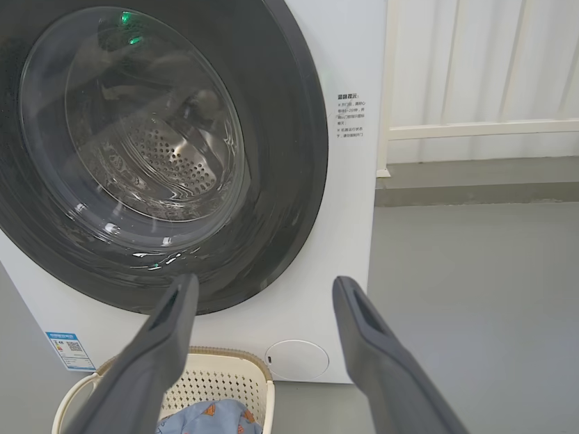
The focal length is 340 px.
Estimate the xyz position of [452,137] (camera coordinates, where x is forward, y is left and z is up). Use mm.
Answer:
(1234, -550, 270)

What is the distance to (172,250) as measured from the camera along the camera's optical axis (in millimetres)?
459

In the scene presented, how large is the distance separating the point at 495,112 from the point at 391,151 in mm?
322

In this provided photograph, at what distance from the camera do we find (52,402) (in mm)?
573

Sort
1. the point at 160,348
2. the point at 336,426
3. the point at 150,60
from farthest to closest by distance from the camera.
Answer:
1. the point at 336,426
2. the point at 150,60
3. the point at 160,348

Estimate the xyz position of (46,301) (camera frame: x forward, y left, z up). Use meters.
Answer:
(0.532, 0.409, -0.142)

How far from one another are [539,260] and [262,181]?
2.674ft

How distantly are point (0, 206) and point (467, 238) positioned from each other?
103.8 cm

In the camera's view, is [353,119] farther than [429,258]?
No

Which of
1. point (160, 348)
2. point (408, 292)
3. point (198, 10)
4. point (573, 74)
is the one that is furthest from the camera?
point (573, 74)

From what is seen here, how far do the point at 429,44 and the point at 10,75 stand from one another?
104.5cm

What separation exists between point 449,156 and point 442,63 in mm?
333

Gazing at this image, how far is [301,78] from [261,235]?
180 mm

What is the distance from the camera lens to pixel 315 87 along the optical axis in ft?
1.032

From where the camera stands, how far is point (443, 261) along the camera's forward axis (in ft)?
2.943

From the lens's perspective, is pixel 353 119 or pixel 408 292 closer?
pixel 353 119

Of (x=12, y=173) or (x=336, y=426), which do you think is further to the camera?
(x=336, y=426)

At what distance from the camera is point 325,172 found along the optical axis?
13.93 inches

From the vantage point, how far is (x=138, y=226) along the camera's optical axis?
0.475 m

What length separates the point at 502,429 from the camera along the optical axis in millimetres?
517

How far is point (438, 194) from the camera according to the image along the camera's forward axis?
116.8cm

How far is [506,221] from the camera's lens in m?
1.055

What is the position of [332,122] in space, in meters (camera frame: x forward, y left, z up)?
(0.375, -0.045, 0.100)
